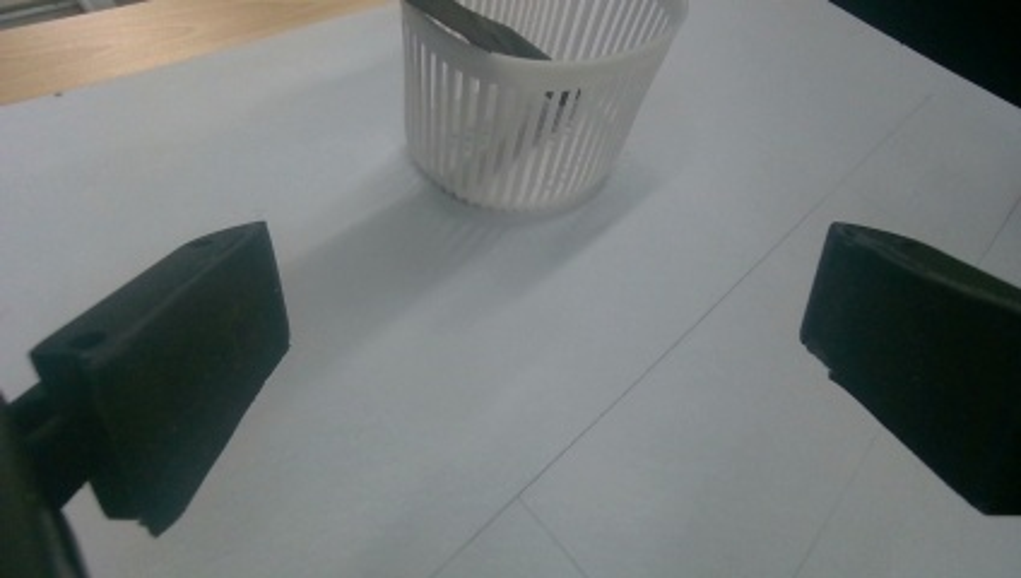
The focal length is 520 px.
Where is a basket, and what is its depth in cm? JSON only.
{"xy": [518, 124], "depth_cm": 21.8}
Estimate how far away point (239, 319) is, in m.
0.07
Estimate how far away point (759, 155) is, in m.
0.34
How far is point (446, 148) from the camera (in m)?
0.24
